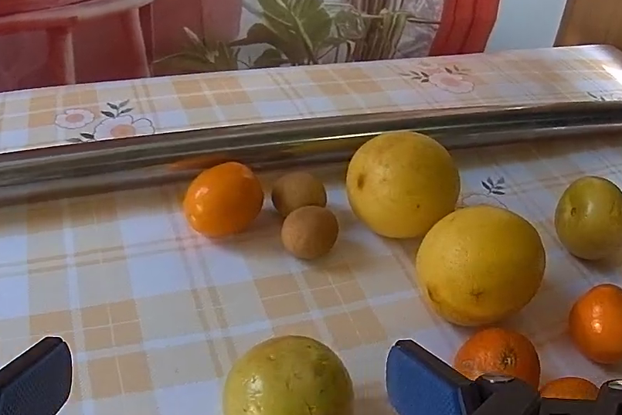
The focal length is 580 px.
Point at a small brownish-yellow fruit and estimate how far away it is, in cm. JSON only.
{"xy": [307, 233], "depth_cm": 27.5}
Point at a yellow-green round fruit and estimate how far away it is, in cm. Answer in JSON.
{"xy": [290, 389], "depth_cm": 18.4}
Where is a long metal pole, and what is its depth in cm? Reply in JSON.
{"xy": [97, 166], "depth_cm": 30.3}
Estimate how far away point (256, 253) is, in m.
0.287
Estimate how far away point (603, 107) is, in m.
0.379
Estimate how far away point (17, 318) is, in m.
0.248
